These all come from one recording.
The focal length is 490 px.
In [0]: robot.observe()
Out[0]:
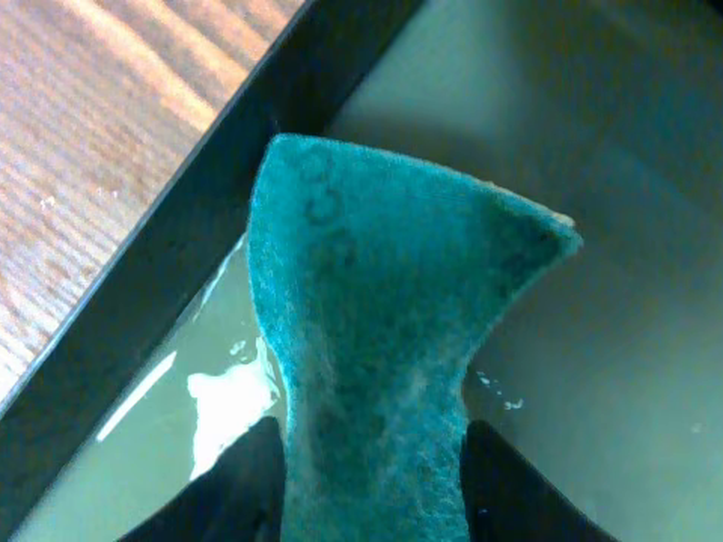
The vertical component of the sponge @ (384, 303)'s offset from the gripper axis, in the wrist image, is 2.7 centimetres up.
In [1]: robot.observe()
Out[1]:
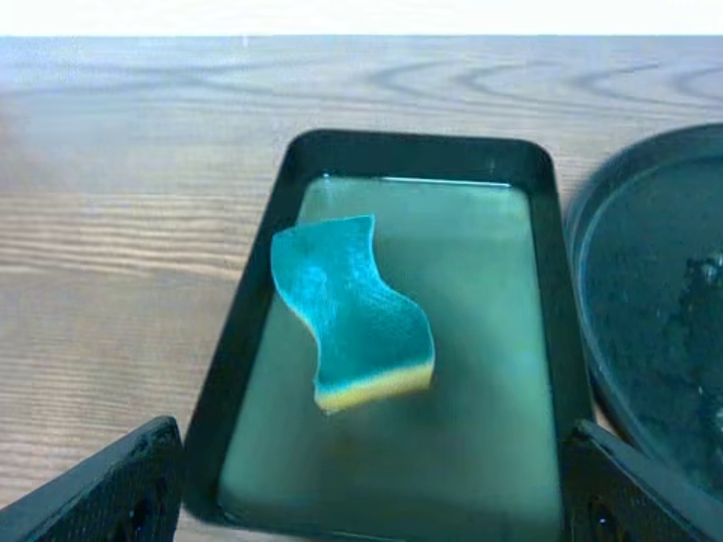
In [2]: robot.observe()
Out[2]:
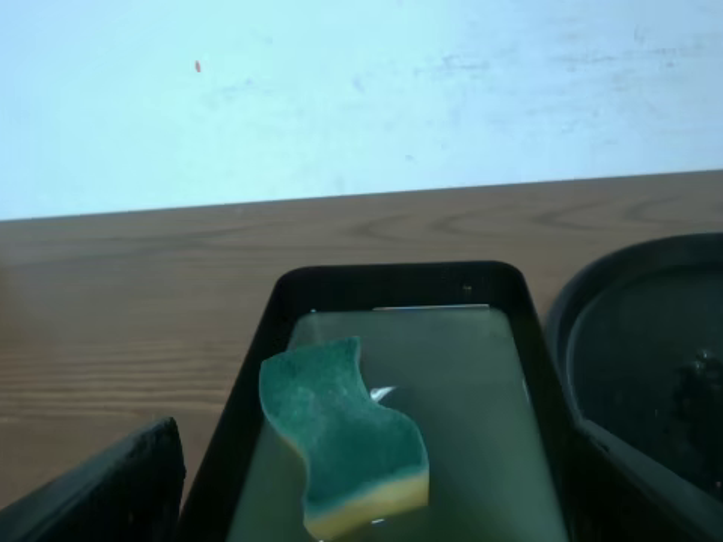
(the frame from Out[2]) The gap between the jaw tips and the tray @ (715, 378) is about 30.8 centimetres.
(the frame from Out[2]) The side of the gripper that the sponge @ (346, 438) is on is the left.
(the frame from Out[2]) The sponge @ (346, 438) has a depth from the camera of 25.9 centimetres.
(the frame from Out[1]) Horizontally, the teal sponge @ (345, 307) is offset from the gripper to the left.
